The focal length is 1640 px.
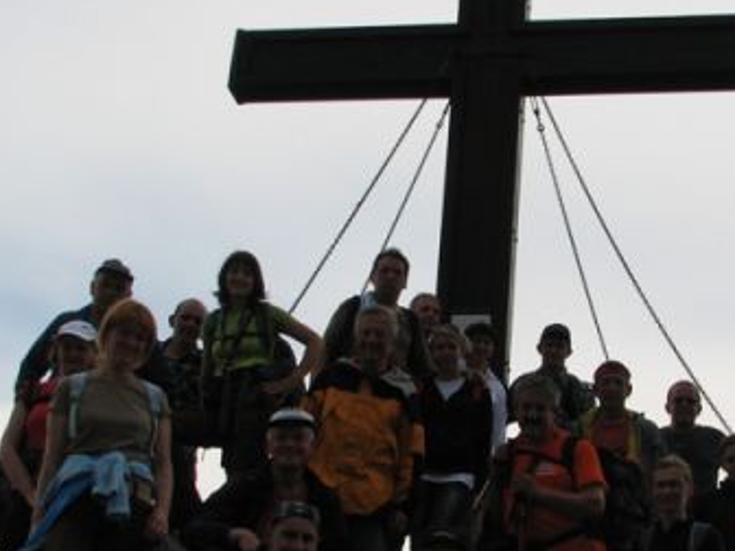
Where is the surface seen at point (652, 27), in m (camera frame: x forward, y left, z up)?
(10.75, -1.87, 1.63)

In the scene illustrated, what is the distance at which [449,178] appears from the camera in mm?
10551

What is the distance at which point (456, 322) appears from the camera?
9.87 meters

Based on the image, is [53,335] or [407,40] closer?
[53,335]

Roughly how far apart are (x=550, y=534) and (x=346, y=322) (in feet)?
5.59

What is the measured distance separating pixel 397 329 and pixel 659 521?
1612 mm

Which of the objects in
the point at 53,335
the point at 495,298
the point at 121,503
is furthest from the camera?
the point at 495,298

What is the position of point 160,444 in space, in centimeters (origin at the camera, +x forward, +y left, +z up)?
(715, 90, -74)

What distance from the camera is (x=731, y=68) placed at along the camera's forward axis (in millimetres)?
10474

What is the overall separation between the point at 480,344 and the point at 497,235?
1103 mm

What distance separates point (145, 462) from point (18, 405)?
3.56 feet

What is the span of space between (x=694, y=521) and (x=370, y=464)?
5.22ft

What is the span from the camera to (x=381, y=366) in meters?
8.05

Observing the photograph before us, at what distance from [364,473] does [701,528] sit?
160 centimetres

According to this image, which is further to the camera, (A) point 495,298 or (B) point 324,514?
(A) point 495,298

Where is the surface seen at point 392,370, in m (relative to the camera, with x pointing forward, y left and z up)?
(8.18, -0.13, -0.48)

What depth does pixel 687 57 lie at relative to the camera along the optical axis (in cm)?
1061

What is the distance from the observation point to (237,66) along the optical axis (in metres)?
11.3

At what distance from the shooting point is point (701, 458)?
9.21 meters

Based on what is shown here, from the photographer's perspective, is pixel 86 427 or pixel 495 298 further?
pixel 495 298

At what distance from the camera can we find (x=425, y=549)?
689cm

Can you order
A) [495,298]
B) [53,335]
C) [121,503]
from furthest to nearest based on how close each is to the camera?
1. [495,298]
2. [53,335]
3. [121,503]

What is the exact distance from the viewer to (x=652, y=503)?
26.9 ft
